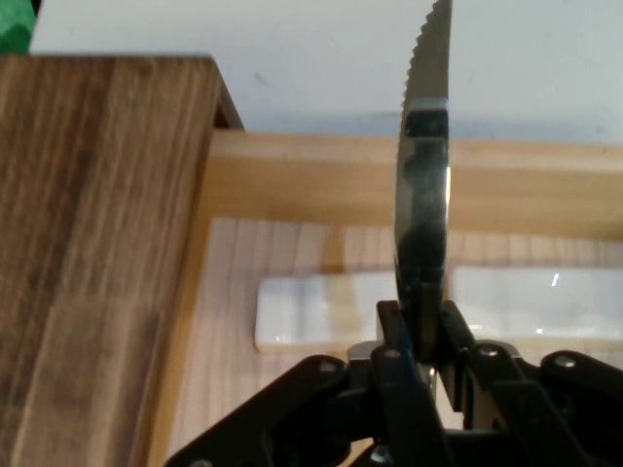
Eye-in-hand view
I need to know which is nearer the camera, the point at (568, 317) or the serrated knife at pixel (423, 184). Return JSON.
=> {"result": "serrated knife at pixel (423, 184)"}
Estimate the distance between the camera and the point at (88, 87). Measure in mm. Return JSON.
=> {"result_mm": 296}
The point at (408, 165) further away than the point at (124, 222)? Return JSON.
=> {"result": false}
